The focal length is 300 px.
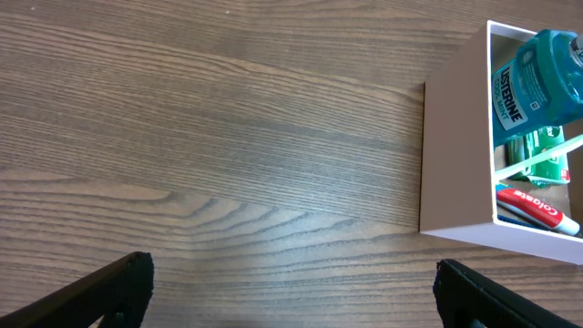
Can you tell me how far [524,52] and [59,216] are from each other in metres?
0.43

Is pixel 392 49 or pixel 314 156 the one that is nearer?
pixel 314 156

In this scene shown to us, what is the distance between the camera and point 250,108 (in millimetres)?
320

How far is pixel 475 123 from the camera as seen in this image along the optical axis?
0.25m

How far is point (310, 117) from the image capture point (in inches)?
12.85

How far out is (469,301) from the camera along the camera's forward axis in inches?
3.02

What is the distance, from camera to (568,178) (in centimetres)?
31.7

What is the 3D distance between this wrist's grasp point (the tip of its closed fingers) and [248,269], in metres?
0.19

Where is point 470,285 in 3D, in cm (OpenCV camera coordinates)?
(4.6, 3.1, 7.6)

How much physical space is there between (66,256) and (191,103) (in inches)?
7.12

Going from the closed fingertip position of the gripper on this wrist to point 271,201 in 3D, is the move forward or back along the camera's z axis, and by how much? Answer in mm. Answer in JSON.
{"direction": "forward", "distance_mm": 199}

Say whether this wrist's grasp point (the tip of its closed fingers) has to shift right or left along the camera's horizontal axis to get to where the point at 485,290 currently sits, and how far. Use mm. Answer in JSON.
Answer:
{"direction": "right", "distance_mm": 48}

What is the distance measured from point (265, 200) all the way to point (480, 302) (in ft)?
0.77

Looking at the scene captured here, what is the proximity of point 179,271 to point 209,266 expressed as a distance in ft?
0.09

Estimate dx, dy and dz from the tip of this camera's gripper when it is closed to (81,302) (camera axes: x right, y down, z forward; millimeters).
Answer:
(-46, -3, -31)

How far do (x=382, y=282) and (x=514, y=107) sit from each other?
19.8 cm

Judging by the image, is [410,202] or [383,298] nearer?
[383,298]

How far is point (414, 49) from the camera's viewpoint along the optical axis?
1.224ft

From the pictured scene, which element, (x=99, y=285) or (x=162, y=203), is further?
(x=162, y=203)

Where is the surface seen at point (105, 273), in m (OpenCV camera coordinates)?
(-0.048, 0.028, 0.074)

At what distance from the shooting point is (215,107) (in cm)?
31.5

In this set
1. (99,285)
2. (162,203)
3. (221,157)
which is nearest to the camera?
(99,285)

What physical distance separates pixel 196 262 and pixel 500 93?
0.32 metres

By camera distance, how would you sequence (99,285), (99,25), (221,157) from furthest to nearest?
1. (99,25)
2. (221,157)
3. (99,285)

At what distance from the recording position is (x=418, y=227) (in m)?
0.31

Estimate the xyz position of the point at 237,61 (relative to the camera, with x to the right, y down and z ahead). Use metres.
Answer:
(-0.062, -0.117, 0.334)

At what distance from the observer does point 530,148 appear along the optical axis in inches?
12.64
